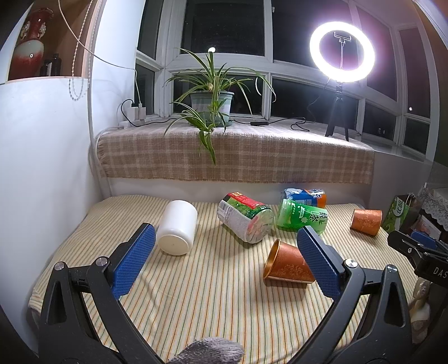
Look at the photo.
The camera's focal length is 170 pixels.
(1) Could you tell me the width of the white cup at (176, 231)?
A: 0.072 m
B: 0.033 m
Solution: A
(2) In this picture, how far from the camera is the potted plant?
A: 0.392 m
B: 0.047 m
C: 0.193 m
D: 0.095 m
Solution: A
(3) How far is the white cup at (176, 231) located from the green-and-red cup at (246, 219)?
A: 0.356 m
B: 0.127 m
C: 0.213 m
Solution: B
